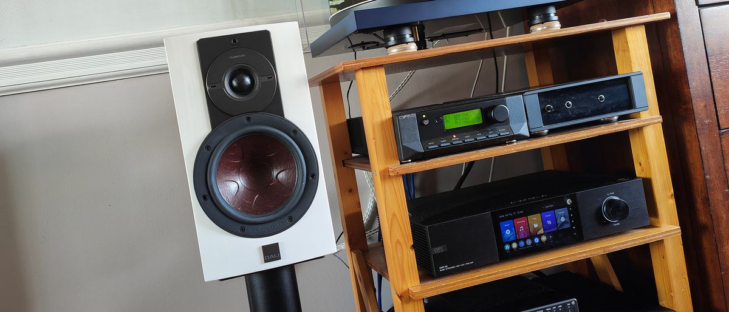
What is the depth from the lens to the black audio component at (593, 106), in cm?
89.6
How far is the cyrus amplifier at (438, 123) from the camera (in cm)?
84.8
